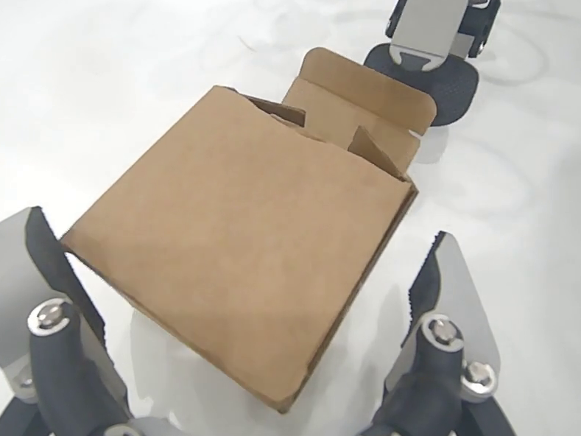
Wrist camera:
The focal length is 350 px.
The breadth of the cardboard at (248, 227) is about 79 millimeters.
